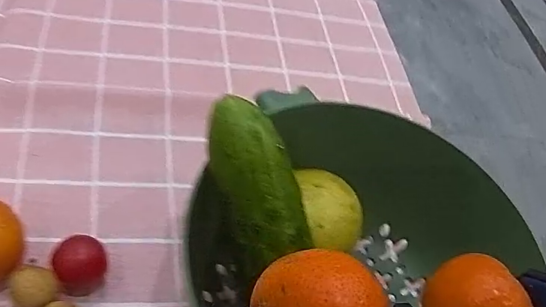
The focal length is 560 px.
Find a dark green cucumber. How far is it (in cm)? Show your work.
Location: (249, 159)
Opposite edges: (222, 193), (292, 173)
Apparent size = sqrt((292 - 222)^2 + (193 - 173)^2) = 73 px
Actual size ≈ 3.1 cm
Depth = focal length * actual size / apparent size = 560 * 3.1 / 73 = 23.8 cm
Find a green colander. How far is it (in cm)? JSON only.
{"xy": [428, 200], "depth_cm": 33.5}
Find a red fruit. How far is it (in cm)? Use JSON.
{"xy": [79, 260], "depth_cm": 25.6}
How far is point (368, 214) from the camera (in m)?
0.349
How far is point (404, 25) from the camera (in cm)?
130.4
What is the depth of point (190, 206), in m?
0.227
